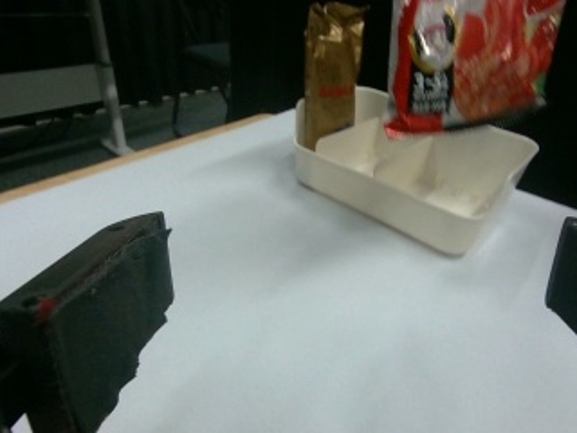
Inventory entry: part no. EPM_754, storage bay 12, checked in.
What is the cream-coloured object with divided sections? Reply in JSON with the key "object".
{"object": "divided container"}
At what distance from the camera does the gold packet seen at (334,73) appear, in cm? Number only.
42.2
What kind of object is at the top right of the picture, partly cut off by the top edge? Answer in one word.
Packet
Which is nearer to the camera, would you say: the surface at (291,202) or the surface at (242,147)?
surface at (291,202)
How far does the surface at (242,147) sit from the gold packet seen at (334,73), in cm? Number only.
17.7
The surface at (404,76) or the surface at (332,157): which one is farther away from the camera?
surface at (332,157)
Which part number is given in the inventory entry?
The part number given is EPM_754.
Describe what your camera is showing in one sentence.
A white tabletop with a cream divided container near its far edge, a gold packet standing in it and a red printed packet above it, with dark gripper fingers at both sides of the view.
